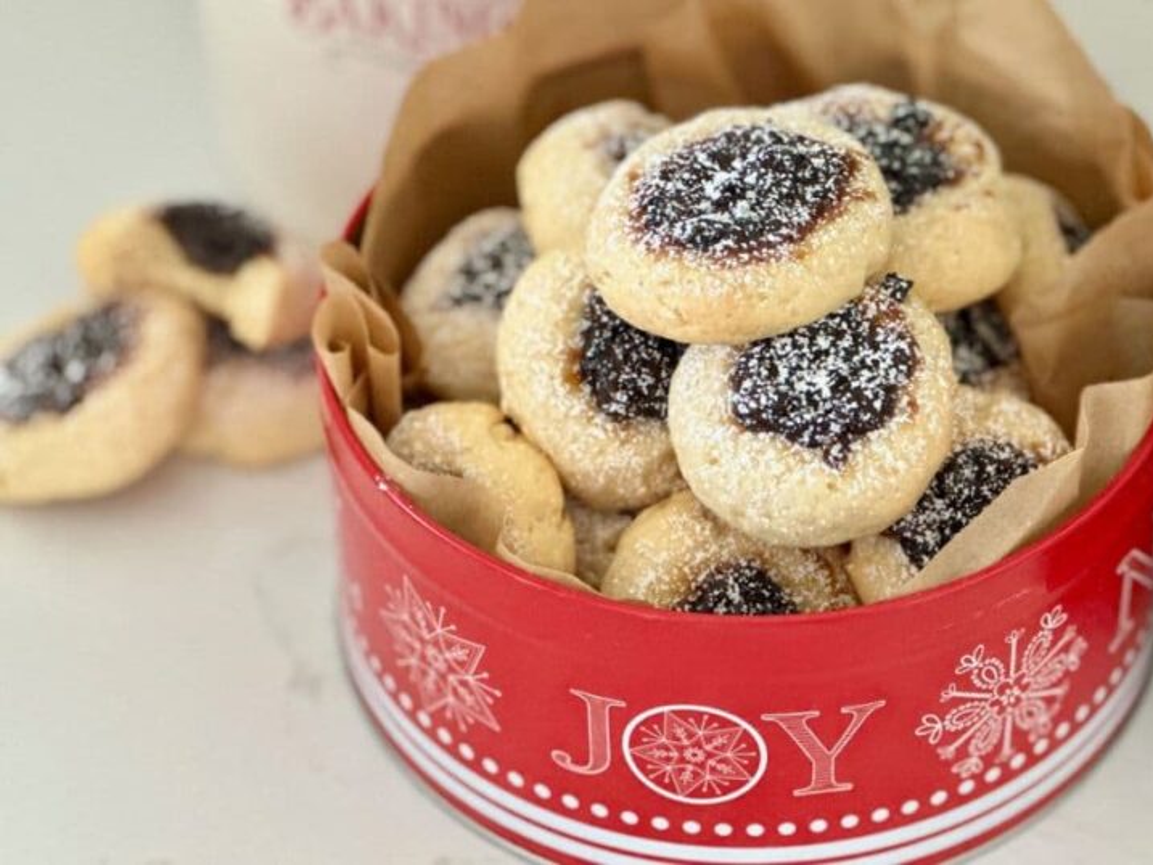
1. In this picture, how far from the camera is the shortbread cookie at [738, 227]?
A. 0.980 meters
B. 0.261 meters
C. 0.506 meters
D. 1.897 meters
C.
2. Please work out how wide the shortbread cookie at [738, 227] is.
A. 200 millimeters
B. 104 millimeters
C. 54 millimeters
C.
